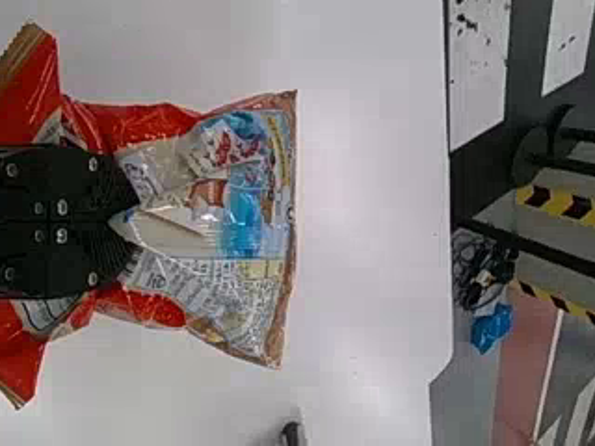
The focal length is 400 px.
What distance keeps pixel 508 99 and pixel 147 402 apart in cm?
210.3

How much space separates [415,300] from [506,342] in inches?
114.95

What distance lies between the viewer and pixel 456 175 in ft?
6.366

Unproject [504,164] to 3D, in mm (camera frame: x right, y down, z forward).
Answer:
(1072, -306, 2169)

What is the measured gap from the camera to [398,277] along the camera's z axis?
57.7 centimetres

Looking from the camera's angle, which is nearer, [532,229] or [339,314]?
[339,314]

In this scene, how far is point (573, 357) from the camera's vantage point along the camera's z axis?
13.894 ft

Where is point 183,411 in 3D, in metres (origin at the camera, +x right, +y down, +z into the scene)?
(-0.123, 0.203, 0.424)

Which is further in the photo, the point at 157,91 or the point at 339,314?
the point at 339,314

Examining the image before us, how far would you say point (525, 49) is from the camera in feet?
6.274

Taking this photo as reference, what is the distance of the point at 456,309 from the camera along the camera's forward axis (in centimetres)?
242.9

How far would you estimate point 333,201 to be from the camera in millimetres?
451

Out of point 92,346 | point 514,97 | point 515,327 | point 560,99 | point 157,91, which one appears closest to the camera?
point 157,91

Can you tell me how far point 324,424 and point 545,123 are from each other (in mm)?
2277

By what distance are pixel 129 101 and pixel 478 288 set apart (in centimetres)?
242.1

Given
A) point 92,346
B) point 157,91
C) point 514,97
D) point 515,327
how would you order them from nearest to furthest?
point 157,91 < point 92,346 < point 514,97 < point 515,327

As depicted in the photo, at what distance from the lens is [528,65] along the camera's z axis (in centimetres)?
198.1

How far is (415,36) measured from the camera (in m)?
0.436

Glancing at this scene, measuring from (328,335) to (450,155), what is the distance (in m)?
1.546

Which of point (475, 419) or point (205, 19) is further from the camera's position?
point (475, 419)

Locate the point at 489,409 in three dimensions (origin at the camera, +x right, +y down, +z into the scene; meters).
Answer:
(1.563, 1.528, 3.397)

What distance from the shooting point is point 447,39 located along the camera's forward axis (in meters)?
1.580

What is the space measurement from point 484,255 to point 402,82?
2115mm
